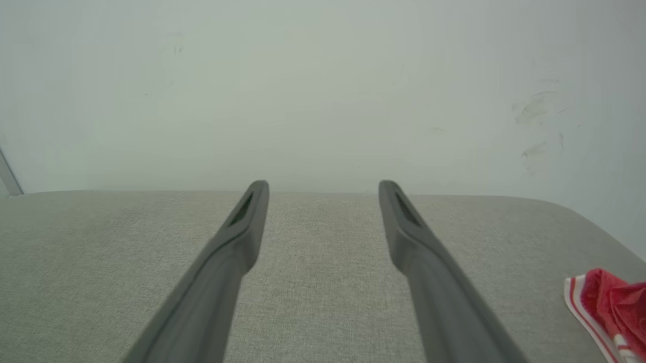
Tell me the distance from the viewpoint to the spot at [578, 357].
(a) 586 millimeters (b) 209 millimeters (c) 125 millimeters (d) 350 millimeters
b
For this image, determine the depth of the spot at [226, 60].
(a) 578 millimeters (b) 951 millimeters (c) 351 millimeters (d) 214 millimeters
a
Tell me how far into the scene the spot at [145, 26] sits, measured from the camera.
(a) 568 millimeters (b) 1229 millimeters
a
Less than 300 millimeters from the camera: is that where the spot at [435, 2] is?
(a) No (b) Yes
a
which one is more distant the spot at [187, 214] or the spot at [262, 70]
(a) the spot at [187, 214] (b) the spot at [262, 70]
b
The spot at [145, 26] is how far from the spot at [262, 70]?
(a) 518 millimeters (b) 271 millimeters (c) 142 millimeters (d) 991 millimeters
b
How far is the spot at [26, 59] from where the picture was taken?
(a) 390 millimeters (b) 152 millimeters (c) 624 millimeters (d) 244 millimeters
c
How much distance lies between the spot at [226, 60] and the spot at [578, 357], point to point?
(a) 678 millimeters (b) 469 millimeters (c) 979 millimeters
a
